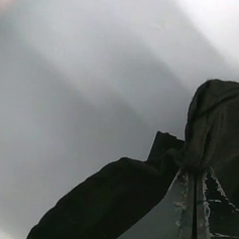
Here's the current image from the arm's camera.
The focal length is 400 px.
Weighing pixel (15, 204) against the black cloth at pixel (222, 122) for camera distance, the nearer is the black cloth at pixel (222, 122).
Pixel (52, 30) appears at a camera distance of 0.188 metres.
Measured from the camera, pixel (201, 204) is 0.102 metres away.
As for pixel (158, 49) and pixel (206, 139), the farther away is pixel (158, 49).
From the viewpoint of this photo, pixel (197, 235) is 0.083 metres away.
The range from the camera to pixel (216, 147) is 0.134 metres.
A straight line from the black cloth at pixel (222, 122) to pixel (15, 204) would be 0.138 metres long.
